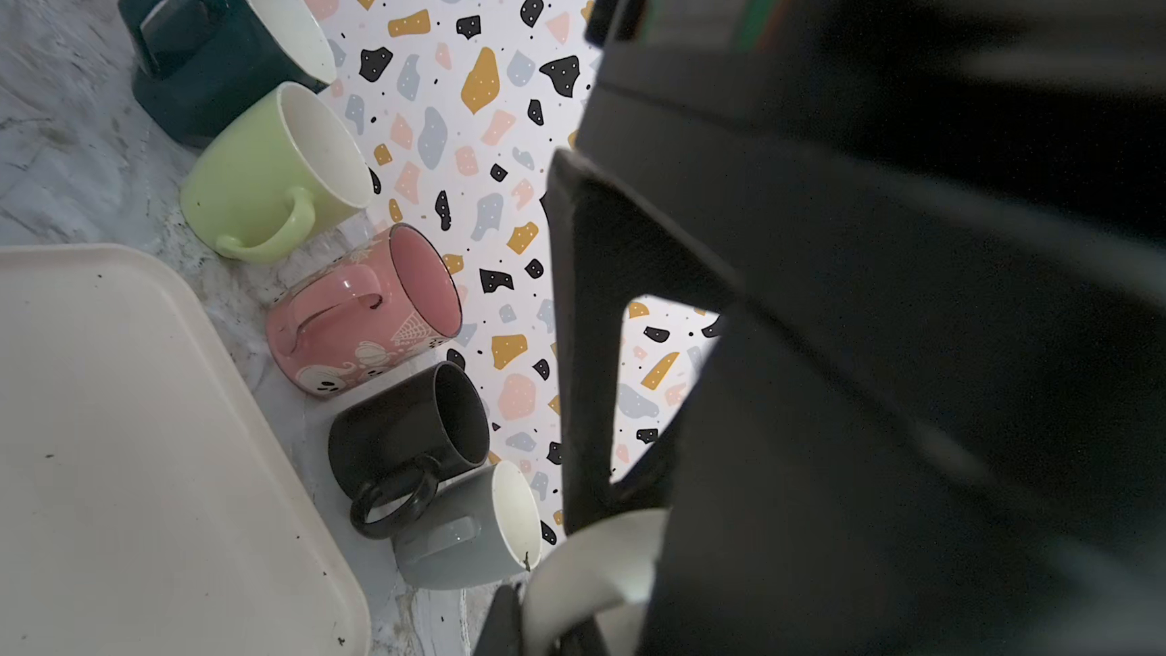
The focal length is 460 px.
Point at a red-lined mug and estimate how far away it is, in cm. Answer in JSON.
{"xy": [376, 308], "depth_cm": 29.9}
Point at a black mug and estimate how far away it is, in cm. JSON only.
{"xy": [412, 437], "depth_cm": 32.4}
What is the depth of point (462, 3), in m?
0.50
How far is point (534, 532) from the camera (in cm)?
39.1
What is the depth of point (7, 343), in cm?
19.5
